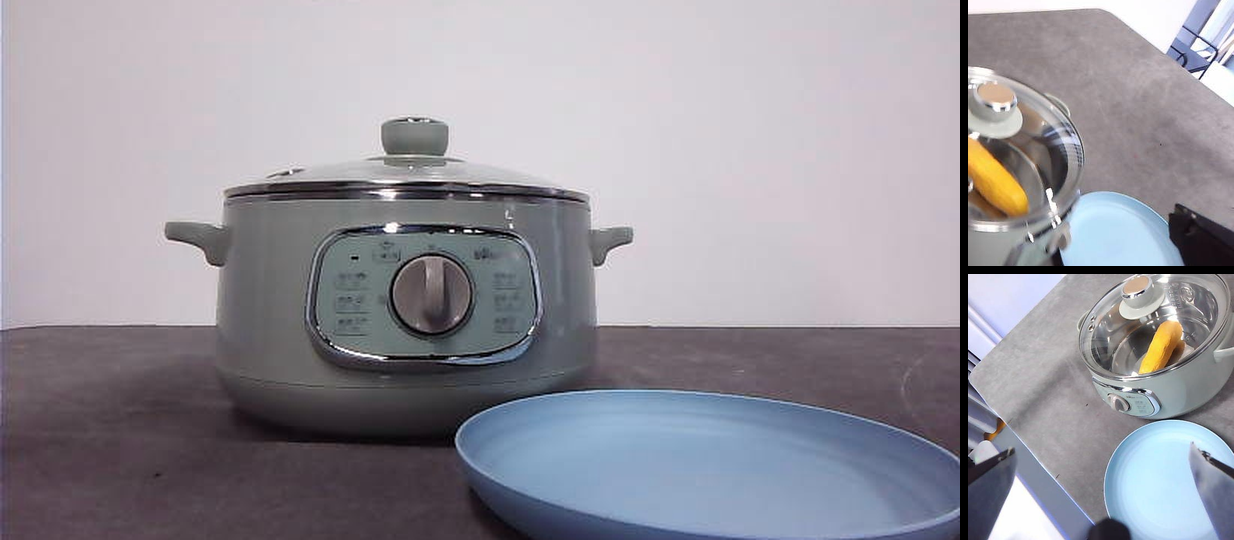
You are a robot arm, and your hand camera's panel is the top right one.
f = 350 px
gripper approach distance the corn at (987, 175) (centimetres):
28.0
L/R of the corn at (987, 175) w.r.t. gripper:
left
